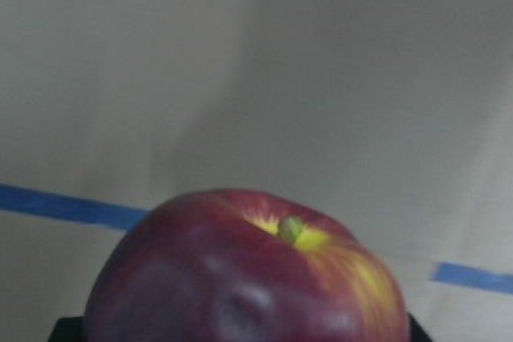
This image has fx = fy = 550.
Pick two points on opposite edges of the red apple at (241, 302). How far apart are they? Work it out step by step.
Real size ≈ 8.7 cm
Opposite edges: (89, 300), (404, 306)
Size in pixels = √((404 - 89)² + (306 - 300)²) = 315 px
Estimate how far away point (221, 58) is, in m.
0.217
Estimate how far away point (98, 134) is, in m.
0.216
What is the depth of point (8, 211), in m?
0.217
